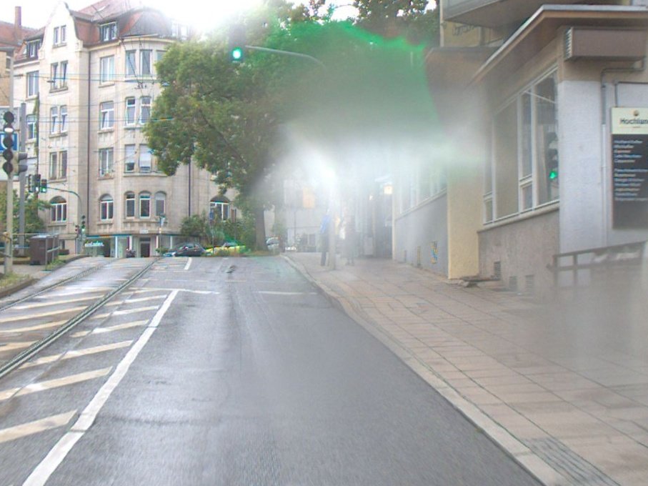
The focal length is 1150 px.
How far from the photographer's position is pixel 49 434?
7.41m

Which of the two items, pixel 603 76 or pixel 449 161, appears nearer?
pixel 603 76

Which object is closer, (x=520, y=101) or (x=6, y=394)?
(x=6, y=394)

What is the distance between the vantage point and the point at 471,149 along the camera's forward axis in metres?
25.8

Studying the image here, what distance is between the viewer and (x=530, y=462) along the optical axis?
721cm

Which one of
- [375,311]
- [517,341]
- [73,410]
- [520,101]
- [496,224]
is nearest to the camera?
[73,410]

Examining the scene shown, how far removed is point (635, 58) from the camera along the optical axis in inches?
730

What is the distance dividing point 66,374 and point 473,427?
394 cm

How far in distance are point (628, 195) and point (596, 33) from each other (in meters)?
2.48

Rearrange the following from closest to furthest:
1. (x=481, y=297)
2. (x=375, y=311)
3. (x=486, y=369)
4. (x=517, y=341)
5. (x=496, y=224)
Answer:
(x=486, y=369)
(x=517, y=341)
(x=375, y=311)
(x=481, y=297)
(x=496, y=224)

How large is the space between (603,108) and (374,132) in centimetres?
1892

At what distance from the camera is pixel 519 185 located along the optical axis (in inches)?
1014

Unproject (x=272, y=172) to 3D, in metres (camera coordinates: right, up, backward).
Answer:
(-3.07, 4.01, -68.59)

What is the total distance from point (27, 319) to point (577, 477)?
10707 mm

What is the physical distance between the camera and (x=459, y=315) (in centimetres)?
1732

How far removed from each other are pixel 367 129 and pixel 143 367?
2641cm

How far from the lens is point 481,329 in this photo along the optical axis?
1507 cm

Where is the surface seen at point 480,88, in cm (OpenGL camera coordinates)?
(325, 306, -2406)

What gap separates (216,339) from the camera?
45.6ft

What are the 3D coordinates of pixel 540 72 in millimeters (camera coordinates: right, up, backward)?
(3869, 2920, -20822)

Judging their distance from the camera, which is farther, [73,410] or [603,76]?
[603,76]

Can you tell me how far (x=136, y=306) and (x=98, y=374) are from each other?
25.8 ft

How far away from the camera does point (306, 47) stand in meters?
36.9
